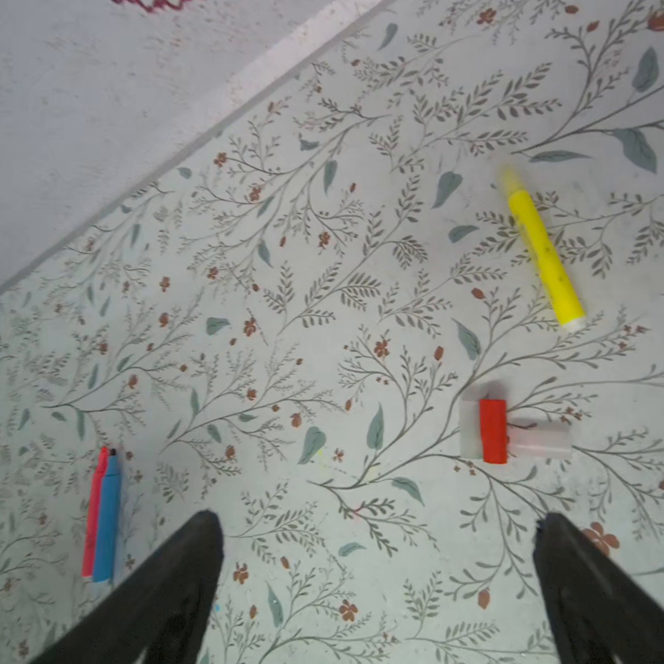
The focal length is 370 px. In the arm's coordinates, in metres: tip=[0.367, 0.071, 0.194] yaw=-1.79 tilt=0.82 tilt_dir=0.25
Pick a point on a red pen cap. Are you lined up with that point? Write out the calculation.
Red pen cap: pixel (493, 430)
Where the gripper would land if it went straight down: (489, 466)
Offset right in the image ≈ 0.005 m
Offset up in the image ≈ 0.021 m
Image right, in the arm's axes = (cos(yaw), sin(yaw)) = (cos(-1.79), sin(-1.79)) = (-0.217, -0.976)
Image up, in the arm's axes = (-sin(yaw), cos(yaw)) = (0.976, -0.217)
Move = offset right × image right + offset up × image up = 0.005 × (-0.217, -0.976) + 0.021 × (0.976, -0.217) = (0.019, -0.009) m
New position = tip + move = (0.367, 0.071) + (0.019, -0.009) = (0.386, 0.062) m
Length of the move = √(0.019² + (-0.009)²) = 0.021 m
Lined up (within 0.02 m)? 0.021 ≥ 0.02, so no
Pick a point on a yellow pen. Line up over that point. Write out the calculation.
Yellow pen: pixel (542, 259)
Where the gripper would land if it went straight down: (489, 466)
Offset right in the image ≈ 0.044 m
Offset up in the image ≈ 0.124 m
Image right, in the arm's axes = (cos(yaw), sin(yaw)) = (cos(-1.79), sin(-1.79)) = (-0.217, -0.976)
Image up, in the arm's axes = (-sin(yaw), cos(yaw)) = (0.976, -0.217)
Move = offset right × image right + offset up × image up = 0.044 × (-0.217, -0.976) + 0.124 × (0.976, -0.217) = (0.111, -0.070) m
New position = tip + move = (0.367, 0.071) + (0.111, -0.070) = (0.478, 0.001) m
Length of the move = √(0.111² + (-0.070)²) = 0.131 m
Lined up to begin with (within 0.02 m)? 0.131 ≥ 0.02, so no
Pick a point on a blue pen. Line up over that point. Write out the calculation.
Blue pen: pixel (109, 518)
Where the gripper would land if it went straight down: (489, 466)
Offset right in the image ≈ -0.388 m
Offset up in the image ≈ -0.062 m
Image right, in the arm's axes = (cos(yaw), sin(yaw)) = (cos(-1.79), sin(-1.79)) = (-0.217, -0.976)
Image up, in the arm's axes = (-sin(yaw), cos(yaw)) = (0.976, -0.217)
Move = offset right × image right + offset up × image up = -0.388 × (-0.217, -0.976) + (-0.062) × (0.976, -0.217) = (0.024, 0.392) m
New position = tip + move = (0.367, 0.071) + (0.024, 0.392) = (0.391, 0.463) m
Length of the move = √(0.024² + 0.392²) = 0.393 m
Lined up to begin with (within 0.02 m)? 0.393 ≥ 0.02, so no
